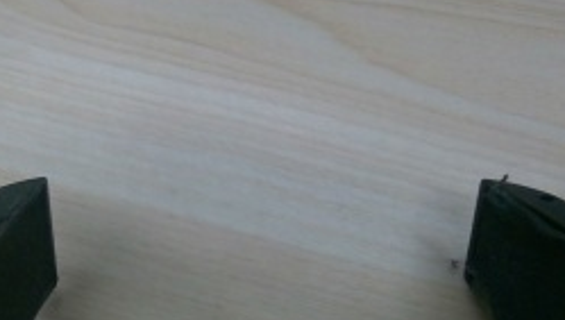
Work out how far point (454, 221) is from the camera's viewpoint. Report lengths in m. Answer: 0.114 meters
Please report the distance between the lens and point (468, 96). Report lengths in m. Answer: 0.130 meters
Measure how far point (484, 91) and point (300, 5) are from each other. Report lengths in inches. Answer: 2.1 inches
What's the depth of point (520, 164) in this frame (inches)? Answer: 4.8 inches
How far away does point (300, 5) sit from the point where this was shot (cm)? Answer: 14.1 centimeters
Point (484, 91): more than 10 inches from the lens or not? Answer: No
